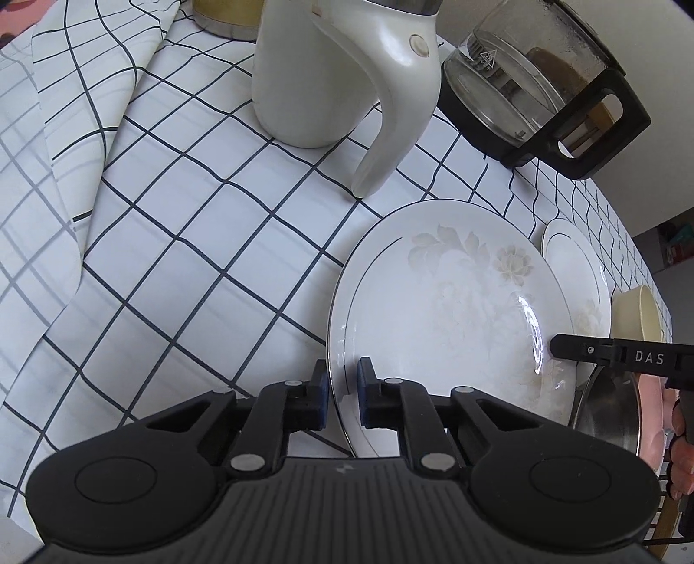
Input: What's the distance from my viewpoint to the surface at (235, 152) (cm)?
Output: 19.4
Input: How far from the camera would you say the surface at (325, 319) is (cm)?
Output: 18.6
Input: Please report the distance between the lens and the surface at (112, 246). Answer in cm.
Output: 15.0
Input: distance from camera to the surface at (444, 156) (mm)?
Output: 262
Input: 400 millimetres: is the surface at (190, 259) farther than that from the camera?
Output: no
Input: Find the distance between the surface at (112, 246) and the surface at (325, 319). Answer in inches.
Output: 5.3
